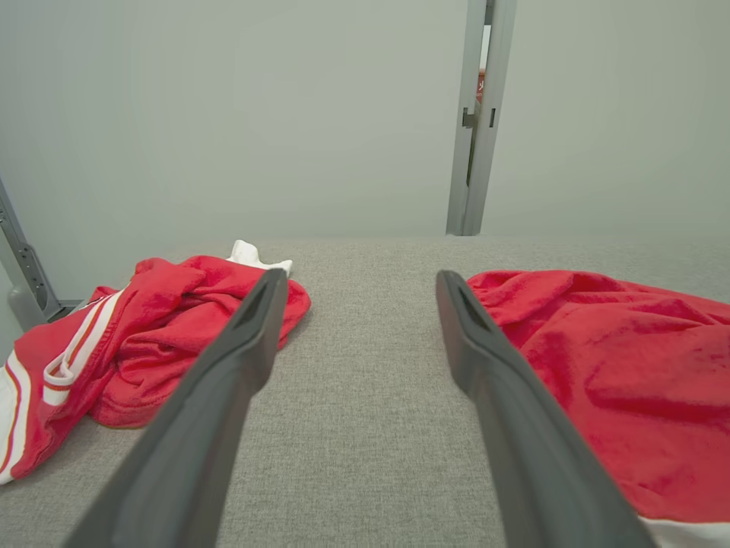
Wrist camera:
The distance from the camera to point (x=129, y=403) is 0.235 m.
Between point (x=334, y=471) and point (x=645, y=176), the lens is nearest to point (x=334, y=471).
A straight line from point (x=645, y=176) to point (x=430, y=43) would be 0.522 m long.
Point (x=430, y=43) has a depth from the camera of 0.641 m.
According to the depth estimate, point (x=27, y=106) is 0.661 m from the camera.
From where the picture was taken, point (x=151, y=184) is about 0.747 m away.
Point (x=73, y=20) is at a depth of 0.595 m.
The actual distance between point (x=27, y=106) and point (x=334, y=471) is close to 0.898 m.
